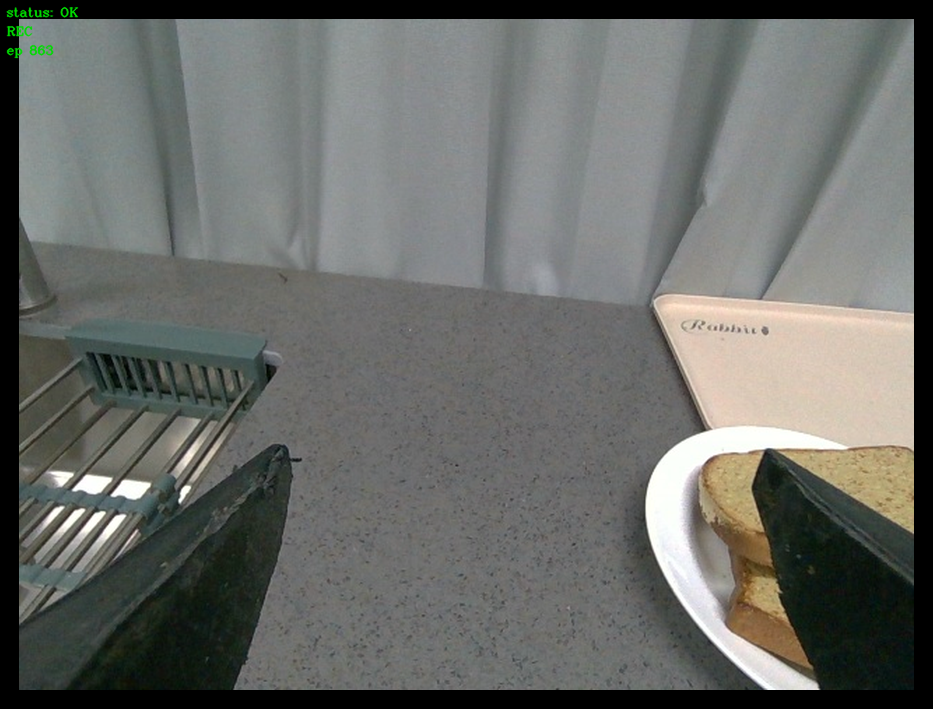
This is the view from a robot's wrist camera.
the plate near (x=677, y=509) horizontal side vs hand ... Right.
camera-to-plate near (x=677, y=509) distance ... 36.9 cm.
